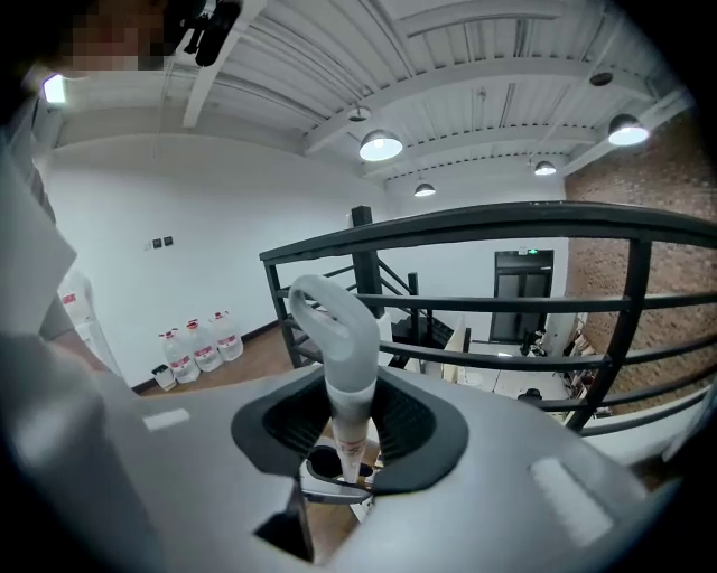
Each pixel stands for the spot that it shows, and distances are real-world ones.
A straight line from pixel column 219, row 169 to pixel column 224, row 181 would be 18 cm long.
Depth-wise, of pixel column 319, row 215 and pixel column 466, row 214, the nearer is pixel column 466, row 214.
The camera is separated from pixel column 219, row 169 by 151 cm.
